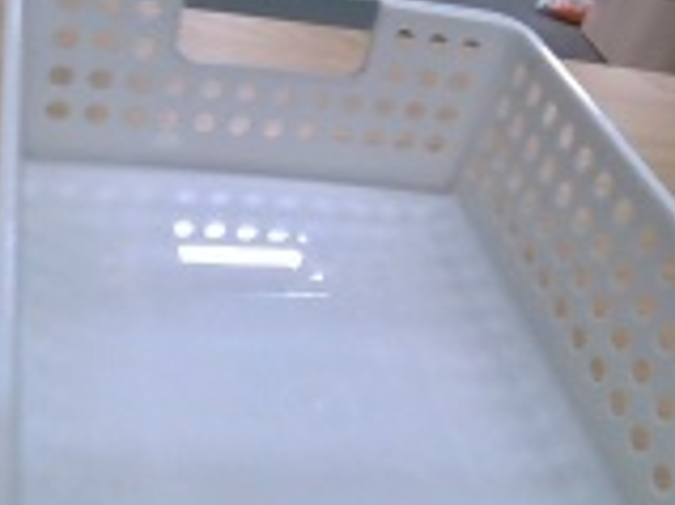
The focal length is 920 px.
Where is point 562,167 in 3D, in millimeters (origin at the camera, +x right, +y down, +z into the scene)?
(84, -32, 353)

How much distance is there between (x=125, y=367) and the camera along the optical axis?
0.962ft

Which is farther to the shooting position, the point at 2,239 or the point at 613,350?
the point at 613,350

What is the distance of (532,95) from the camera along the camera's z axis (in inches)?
14.73

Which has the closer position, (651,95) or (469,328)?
(469,328)

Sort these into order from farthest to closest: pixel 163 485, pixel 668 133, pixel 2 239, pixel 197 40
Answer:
pixel 668 133
pixel 197 40
pixel 163 485
pixel 2 239

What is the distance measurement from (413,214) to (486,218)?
3.1 cm

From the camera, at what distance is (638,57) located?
2.28 metres

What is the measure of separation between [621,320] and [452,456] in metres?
0.07

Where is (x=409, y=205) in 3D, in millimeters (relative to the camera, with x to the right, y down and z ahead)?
(31, -21, 410)

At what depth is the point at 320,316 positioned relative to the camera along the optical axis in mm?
338

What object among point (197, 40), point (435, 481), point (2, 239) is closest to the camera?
point (2, 239)

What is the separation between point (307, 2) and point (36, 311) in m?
0.16

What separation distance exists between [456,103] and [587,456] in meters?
0.16

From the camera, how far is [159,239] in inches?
13.58

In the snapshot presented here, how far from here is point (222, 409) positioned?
0.29 metres

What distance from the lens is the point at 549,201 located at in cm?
35.8

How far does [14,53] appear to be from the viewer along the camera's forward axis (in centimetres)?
26.7

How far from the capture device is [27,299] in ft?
1.00

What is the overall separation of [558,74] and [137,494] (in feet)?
0.73

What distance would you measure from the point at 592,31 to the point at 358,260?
2300 millimetres

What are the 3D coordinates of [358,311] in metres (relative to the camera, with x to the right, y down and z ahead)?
(0.007, 0.022, 0.345)

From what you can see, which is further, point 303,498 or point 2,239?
point 303,498
